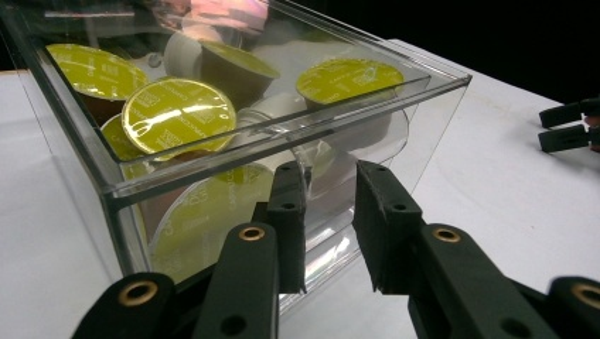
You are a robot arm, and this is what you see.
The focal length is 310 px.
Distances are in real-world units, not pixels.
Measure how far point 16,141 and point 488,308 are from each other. 0.295 metres
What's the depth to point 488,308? 0.046 metres
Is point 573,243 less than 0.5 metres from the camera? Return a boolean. true
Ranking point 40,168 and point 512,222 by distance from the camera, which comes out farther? point 512,222
